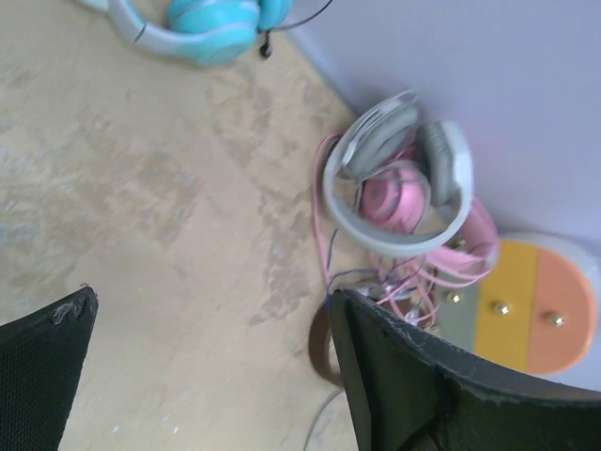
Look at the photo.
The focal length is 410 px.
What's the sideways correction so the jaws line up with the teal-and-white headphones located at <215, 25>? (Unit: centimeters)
Left by 1.6 cm.
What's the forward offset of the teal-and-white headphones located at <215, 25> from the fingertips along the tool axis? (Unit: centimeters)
~28.3 cm.
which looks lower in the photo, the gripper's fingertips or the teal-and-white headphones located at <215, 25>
The gripper's fingertips.
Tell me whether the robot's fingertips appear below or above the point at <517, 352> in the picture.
Above.
